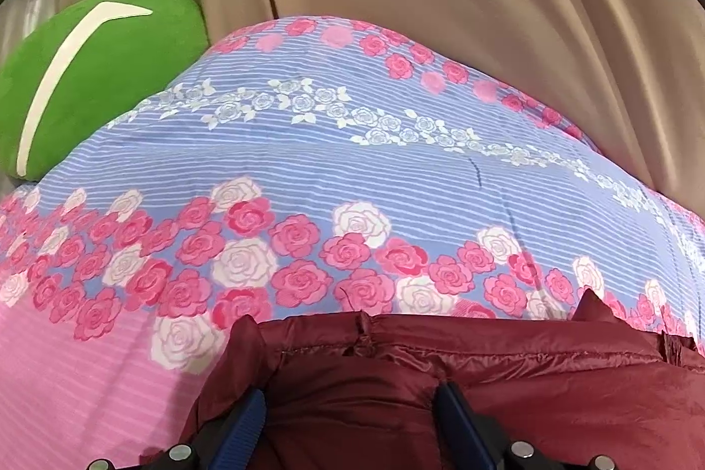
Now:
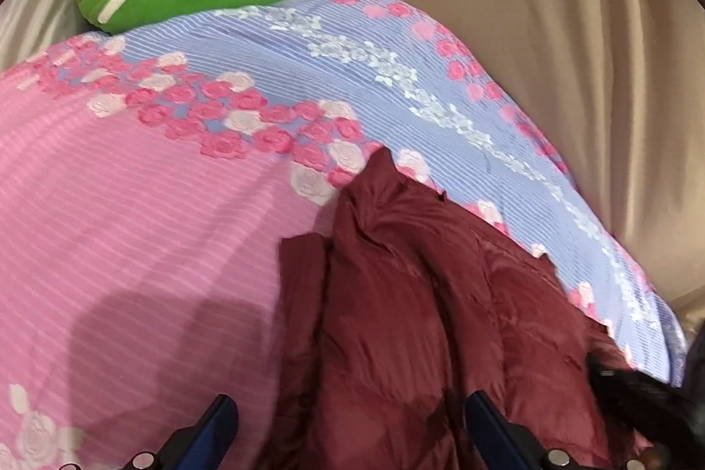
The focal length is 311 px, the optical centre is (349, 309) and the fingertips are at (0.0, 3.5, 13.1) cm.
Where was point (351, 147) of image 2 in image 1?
[249, 246]
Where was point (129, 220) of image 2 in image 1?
[26, 445]
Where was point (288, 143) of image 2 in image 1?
[162, 282]
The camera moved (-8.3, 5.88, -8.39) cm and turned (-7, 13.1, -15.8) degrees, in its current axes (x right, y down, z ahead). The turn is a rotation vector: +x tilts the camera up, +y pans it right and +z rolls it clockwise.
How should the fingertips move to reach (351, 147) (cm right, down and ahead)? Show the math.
Same point in image 1: (249, 246)
Lens distortion: large, but it has little effect on this depth
Without the rotation = (249, 246) rotated by (7, -13.1, 15.8) degrees = (188, 157)
Disparity in x = 188 - 351 = -163 px
Pixels from centre = 188 - 349 = -161 px
Depth = (focal length * move right - pixels from centre * move ahead) / disparity = (311 * (-8.3) - (-161) * (-8.39)) / (-163) = (-2581.3 - 1350.79) / (-163) = -3932.09 / (-163) = 24.1 cm
Right of the camera ~ 0.2 cm
Down from the camera ~ -14.0 cm
From the fingertips = (right, down, depth) - fingertips = (0.2, -14.0, 24.1) - (0.0, 3.5, 13.1) = (0.2, -17.5, 11.0) cm
If I closed now, would that point be between the fingertips? no
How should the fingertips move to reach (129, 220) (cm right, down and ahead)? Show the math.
Same point in image 1: (26, 445)
Lens distortion: too large to triangulate
Depth by eye ~ 12.9 cm
Right of the camera ~ -11.6 cm
Down from the camera ~ -4.7 cm
From the fingertips = (right, down, depth) - fingertips = (-11.6, -4.7, 12.9) - (0.0, 3.5, 13.1) = (-11.6, -8.2, -0.2) cm
If I closed now, would that point be between the fingertips? no
